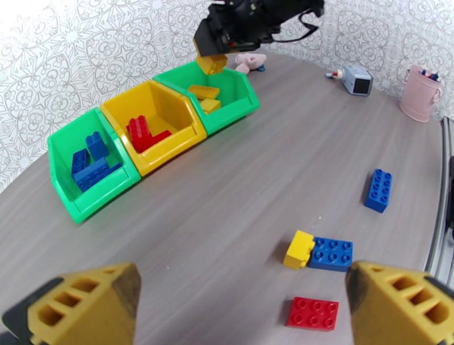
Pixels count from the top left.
If this photo were cropped to just its left half, would most of the blue lego @ 331,254 survive the crop?
no
For the quickest grab of the blue lego @ 331,254, should the gripper parked at the right or left edge of the picture be used?
right
